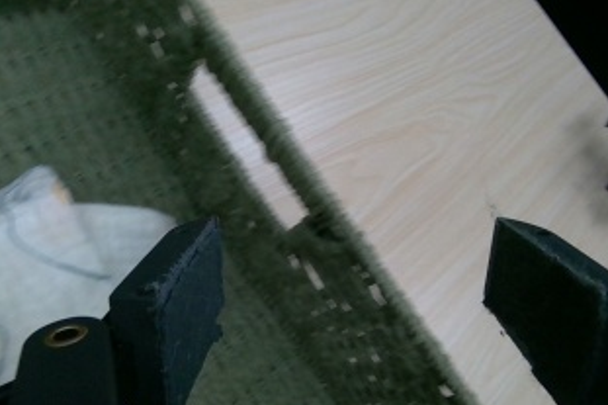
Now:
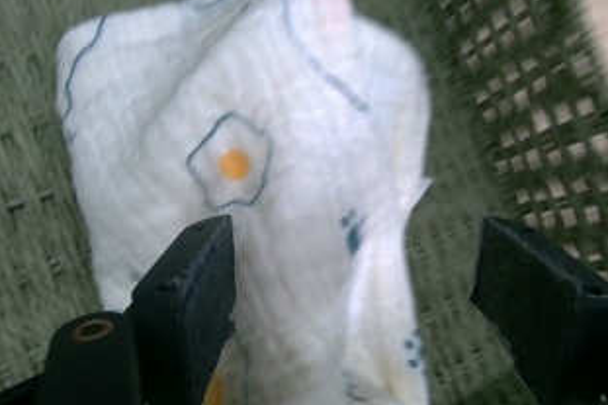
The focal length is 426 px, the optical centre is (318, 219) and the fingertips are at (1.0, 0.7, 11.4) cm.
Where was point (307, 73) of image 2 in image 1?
[38, 269]
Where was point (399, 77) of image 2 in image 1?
[149, 235]
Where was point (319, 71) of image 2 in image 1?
[50, 263]
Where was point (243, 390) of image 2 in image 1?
out of view
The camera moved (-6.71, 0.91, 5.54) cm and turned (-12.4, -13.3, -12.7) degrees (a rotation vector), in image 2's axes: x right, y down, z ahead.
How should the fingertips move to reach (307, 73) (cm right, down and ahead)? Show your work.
Match in image 1: (38, 269)
Lens distortion: small
With the camera's turn undone = (38, 269) rotated by (12.4, 13.3, 12.7) degrees = (166, 130)
Disparity in x = 166 - 307 = -141 px
Pixels from centre = 166 - 318 = -152 px
Depth = (focal length * move right - pixels from centre * move ahead) / disparity = (426 * (-6.71) - (-152) * 5.54) / (-141) = (-2858.46 - (-842.08)) / (-141) = -2016.38 / (-141) = 14.3 cm
Right of the camera = (x - centre x) * depth / focal length = (307 - 318) * 14.3 / 426 = -0.4 cm
Down from the camera = (y - centre y) * depth / focal length = (73 - 219) * 14.3 / 426 = -4.9 cm
Offset = (right, down, depth) - fingertips = (-0.4, -4.9, 14.3) - (1.0, 0.7, 11.4) = (-1.4, -5.6, 2.9) cm
Would closing now pinch that exact spot? no
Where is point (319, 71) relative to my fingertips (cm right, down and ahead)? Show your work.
Match in image 1: (50, 263)
Lens distortion: small
With the camera's turn undone = (50, 263) rotated by (12.4, 13.3, 12.7) degrees = (176, 127)
Disparity in x = 176 - 319 = -143 px
Pixels from centre = 176 - 318 = -142 px
Depth = (focal length * move right - pixels from centre * move ahead) / disparity = (426 * (-6.71) - (-142) * 5.54) / (-143) = (-2858.46 - (-786.68)) / (-143) = -2071.78 / (-143) = 14.5 cm
Right of the camera = (x - centre x) * depth / focal length = (319 - 318) * 14.5 / 426 = 0.0 cm
Down from the camera = (y - centre y) * depth / focal length = (71 - 219) * 14.5 / 426 = -5.0 cm
Offset = (right, down, depth) - fingertips = (0.0, -5.0, 14.5) - (1.0, 0.7, 11.4) = (-1.0, -5.7, 3.1) cm
Would closing now pinch that exact spot? no
